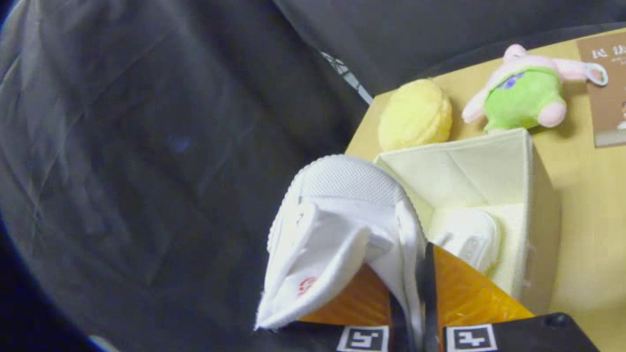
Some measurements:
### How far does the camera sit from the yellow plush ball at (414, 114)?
523 millimeters

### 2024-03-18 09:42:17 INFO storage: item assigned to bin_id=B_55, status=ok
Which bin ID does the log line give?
B_55

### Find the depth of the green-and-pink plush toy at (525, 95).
313 millimeters

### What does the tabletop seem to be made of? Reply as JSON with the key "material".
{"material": "wood"}

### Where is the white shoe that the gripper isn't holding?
In the cream-coloured box

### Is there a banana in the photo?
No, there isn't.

